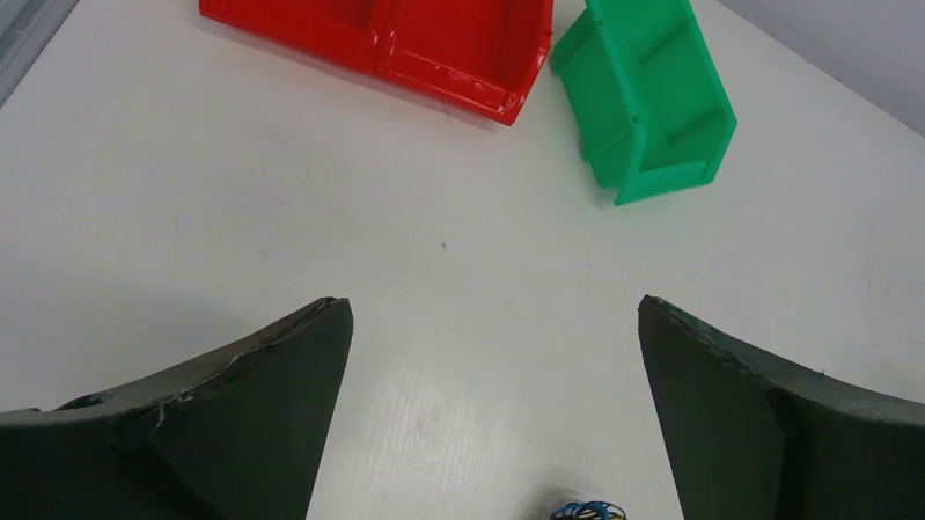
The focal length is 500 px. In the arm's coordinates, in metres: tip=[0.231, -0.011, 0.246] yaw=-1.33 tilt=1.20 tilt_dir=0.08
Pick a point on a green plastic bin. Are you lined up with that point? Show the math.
Green plastic bin: pixel (639, 140)
Going straight down, the gripper lands at: (368, 358)
Gap right in the picture: about 0.187 m
Gap up in the picture: about 0.171 m
Picture right, in the arm's axes = (cos(yaw), sin(yaw)) = (cos(-1.33), sin(-1.33)) = (0.238, -0.971)
Picture up, in the arm's axes = (-sin(yaw), cos(yaw)) = (0.971, 0.238)
Move = gap right * picture right + gap up * picture up = 0.187 * (0.238, -0.971) + 0.171 * (0.971, 0.238) = (0.211, -0.141) m
Goal = tip + move = (0.231, -0.011) + (0.211, -0.141) = (0.442, -0.152) m
Length of the move = sqrt(0.211^2 + (-0.141)^2) = 0.254 m
Lined up (within 0.02 m)? 0.254 >= 0.02, so no
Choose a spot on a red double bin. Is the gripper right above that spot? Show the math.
Red double bin: pixel (438, 27)
Going straight down, the gripper lands at: (368, 358)
Gap right in the picture: about 0.038 m
Gap up in the picture: about 0.287 m
Picture right, in the arm's axes = (cos(yaw), sin(yaw)) = (cos(-1.33), sin(-1.33)) = (0.238, -0.971)
Picture up, in the arm's axes = (-sin(yaw), cos(yaw)) = (0.971, 0.238)
Move = gap right * picture right + gap up * picture up = 0.038 * (0.238, -0.971) + 0.287 * (0.971, 0.238) = (0.288, 0.031) m
Goal = tip + move = (0.231, -0.011) + (0.288, 0.031) = (0.519, 0.020) m
Length of the move = sqrt(0.288^2 + 0.031^2) = 0.290 m
Lined up (within 0.02 m)? 0.290 >= 0.02, so no
